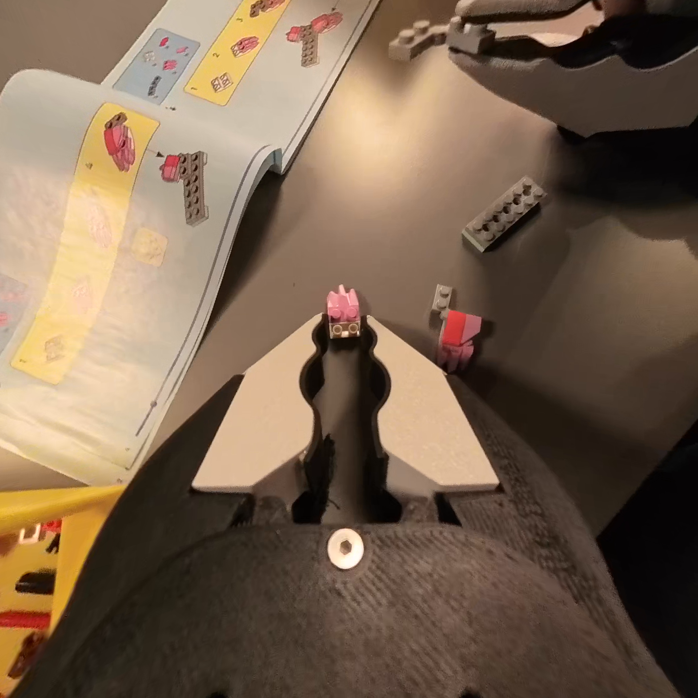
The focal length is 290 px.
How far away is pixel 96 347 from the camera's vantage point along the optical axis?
14.9 cm

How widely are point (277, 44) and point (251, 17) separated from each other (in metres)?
0.029

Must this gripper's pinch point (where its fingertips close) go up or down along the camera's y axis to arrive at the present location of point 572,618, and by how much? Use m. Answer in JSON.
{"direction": "down", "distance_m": 0.055}

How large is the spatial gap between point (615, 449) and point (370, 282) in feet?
0.482

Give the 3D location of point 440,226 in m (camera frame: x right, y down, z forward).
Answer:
(0.052, -0.069, 0.166)

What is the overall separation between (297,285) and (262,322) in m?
0.027

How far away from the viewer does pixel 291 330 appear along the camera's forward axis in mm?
154

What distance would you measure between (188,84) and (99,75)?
5.6 centimetres

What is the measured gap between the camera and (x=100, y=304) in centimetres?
15.1

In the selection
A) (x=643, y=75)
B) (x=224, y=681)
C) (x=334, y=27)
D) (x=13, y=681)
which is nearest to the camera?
(x=224, y=681)

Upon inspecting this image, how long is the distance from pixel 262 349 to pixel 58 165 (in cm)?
13.2

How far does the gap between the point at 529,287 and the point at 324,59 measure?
0.190 metres

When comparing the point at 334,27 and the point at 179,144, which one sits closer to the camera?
the point at 179,144

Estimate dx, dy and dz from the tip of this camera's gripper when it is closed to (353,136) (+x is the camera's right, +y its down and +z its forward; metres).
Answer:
(0.003, -0.112, 0.024)

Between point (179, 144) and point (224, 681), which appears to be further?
point (179, 144)

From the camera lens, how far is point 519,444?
0.073m

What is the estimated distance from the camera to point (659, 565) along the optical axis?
0.164 metres

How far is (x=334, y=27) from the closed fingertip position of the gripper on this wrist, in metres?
0.198

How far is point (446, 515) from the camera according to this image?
0.062 meters

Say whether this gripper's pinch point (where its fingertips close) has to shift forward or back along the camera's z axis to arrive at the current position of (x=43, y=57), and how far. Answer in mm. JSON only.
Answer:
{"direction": "forward", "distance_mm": 31}

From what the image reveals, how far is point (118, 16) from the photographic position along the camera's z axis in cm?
19.0

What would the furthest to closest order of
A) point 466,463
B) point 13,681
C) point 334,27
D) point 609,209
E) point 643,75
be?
point 334,27
point 609,209
point 13,681
point 643,75
point 466,463

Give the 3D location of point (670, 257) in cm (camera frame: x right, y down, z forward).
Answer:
(17.9, -5.1, 16.3)

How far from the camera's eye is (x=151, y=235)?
5.76 inches

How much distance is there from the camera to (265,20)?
19.1cm

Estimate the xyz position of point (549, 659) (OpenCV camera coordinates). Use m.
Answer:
(0.027, 0.042, 0.039)

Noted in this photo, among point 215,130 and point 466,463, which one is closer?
point 466,463
